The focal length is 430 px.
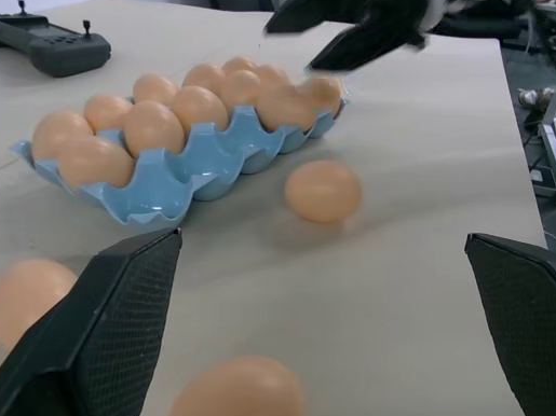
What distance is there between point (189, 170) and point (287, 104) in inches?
3.85

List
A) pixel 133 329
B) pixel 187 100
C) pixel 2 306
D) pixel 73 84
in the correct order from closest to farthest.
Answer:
pixel 133 329 → pixel 2 306 → pixel 187 100 → pixel 73 84

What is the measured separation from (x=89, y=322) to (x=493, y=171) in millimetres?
347

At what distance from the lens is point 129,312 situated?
72 mm

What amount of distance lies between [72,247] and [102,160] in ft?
0.18

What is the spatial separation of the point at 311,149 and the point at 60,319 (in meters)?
0.31

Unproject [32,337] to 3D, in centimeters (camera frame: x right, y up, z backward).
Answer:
(-3.5, -1.9, -6.1)

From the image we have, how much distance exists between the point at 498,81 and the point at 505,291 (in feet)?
1.80

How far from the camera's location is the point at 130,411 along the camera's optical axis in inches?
2.83

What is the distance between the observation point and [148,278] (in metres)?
0.08

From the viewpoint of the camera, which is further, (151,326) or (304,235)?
(304,235)

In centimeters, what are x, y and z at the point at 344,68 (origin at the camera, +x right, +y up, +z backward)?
(4.6, 9.6, -29.4)

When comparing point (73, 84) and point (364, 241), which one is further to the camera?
point (73, 84)

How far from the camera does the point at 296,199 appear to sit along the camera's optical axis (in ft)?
0.88

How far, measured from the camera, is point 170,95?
1.050 feet

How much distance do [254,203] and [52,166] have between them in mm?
126

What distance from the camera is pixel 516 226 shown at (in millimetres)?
277

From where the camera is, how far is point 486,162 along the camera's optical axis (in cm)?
35.3

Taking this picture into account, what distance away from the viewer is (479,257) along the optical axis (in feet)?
0.32

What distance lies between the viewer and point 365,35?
0.904 feet

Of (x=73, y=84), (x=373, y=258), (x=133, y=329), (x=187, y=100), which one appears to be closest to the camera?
(x=133, y=329)

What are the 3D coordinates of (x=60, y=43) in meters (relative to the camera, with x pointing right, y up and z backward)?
(-0.249, 0.189, -0.497)

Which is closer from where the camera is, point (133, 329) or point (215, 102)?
point (133, 329)
